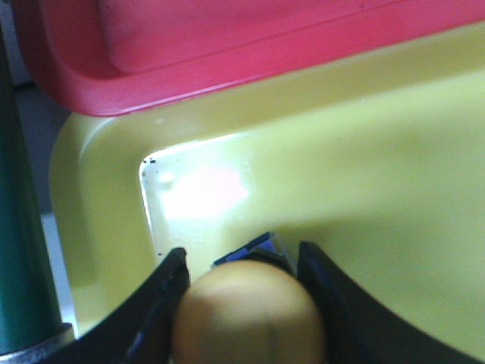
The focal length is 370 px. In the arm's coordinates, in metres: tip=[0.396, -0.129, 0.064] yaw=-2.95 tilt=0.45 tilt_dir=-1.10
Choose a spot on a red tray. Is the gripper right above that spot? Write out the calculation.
Red tray: pixel (107, 57)
Going straight down, the gripper lands at: (249, 275)
Gap right in the picture ≈ -0.068 m
Gap up in the picture ≈ 0.090 m
Picture right, in the arm's axes = (cos(yaw), sin(yaw)) = (cos(-2.95), sin(-2.95)) = (-0.982, -0.190)
Picture up, in the arm's axes = (-sin(yaw), cos(yaw)) = (0.190, -0.982)
Move = gap right × picture right + gap up × picture up = -0.068 × (-0.982, -0.190) + 0.090 × (0.190, -0.982) = (0.084, -0.075) m
Goal = tip + move = (0.396, -0.129) + (0.084, -0.075) = (0.480, -0.204) m
Distance to move = √(0.084² + (-0.075)²) = 0.113 m
Lined up (within 0.02 m)? 0.113 ≥ 0.02, so no
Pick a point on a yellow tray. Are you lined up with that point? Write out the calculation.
Yellow tray: pixel (354, 155)
Going straight down, the gripper lands at: (249, 275)
Gap right in the picture ≈ 0.041 m
Gap up in the picture ≈ 0.042 m
Picture right, in the arm's axes = (cos(yaw), sin(yaw)) = (cos(-2.95), sin(-2.95)) = (-0.982, -0.190)
Picture up, in the arm's axes = (-sin(yaw), cos(yaw)) = (0.190, -0.982)
Move = gap right × picture right + gap up × picture up = 0.041 × (-0.982, -0.190) + 0.042 × (0.190, -0.982) = (-0.032, -0.049) m
Goal = tip + move = (0.396, -0.129) + (-0.032, -0.049) = (0.364, -0.178) m
Distance to move = √((-0.032)² + (-0.049)²) = 0.059 m
Lined up (within 0.02 m)? 0.059 ≥ 0.02, so no
